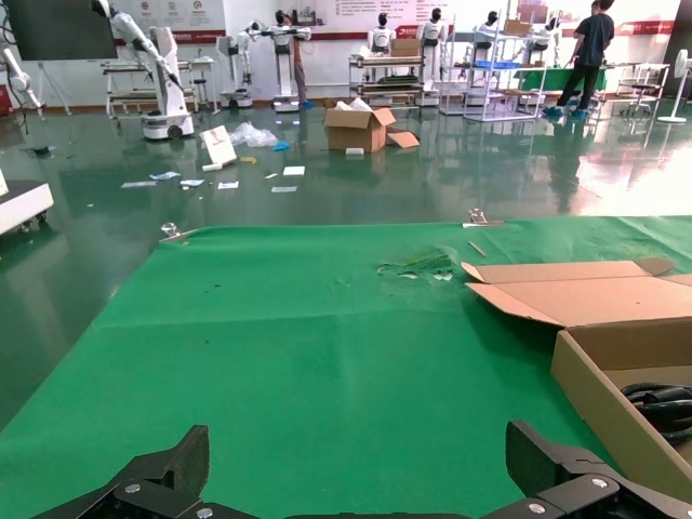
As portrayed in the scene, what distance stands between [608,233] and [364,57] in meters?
4.650

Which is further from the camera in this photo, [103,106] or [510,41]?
[103,106]

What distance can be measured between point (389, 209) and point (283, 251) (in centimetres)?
221.7

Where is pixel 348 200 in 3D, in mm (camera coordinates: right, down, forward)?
(40, -405, 3036)

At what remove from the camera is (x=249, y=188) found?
3303mm

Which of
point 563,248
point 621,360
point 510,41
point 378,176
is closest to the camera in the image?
point 621,360

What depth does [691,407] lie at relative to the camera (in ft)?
1.159

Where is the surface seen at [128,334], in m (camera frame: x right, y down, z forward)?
(-0.262, 0.094, 0.515)

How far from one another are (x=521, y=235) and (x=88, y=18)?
4.770 metres

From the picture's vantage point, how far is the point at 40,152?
13.634 feet

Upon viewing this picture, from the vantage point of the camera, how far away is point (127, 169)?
3.724m

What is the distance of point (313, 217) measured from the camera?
2.785 metres

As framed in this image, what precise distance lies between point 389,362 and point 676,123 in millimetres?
5837

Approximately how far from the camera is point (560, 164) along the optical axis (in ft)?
11.774

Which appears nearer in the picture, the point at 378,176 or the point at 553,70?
the point at 378,176

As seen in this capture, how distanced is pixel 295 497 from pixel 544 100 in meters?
5.698

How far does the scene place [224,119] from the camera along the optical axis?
523.3 centimetres

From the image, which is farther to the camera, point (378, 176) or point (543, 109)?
point (543, 109)

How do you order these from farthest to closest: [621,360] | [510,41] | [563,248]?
[510,41] > [563,248] > [621,360]

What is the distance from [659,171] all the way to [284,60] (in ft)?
13.892

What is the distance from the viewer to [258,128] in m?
4.834

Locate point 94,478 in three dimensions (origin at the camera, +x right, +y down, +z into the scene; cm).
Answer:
(-20.0, 17.8, 33.8)

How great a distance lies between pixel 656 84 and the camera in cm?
510.2
